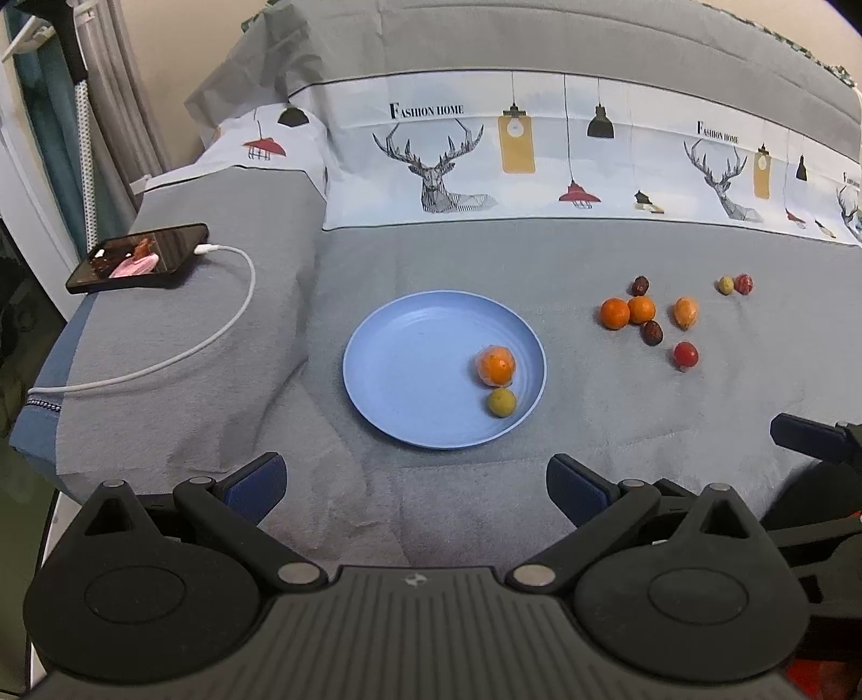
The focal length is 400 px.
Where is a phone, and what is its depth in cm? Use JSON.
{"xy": [140, 259], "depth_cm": 28.8}
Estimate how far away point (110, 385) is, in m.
0.217
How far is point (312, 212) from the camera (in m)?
0.474
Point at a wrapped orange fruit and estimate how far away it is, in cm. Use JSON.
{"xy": [496, 366], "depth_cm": 36.6}
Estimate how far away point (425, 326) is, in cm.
43.5
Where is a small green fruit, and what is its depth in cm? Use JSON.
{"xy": [501, 403], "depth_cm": 35.4}
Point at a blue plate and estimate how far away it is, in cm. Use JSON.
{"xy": [410, 356], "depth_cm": 41.1}
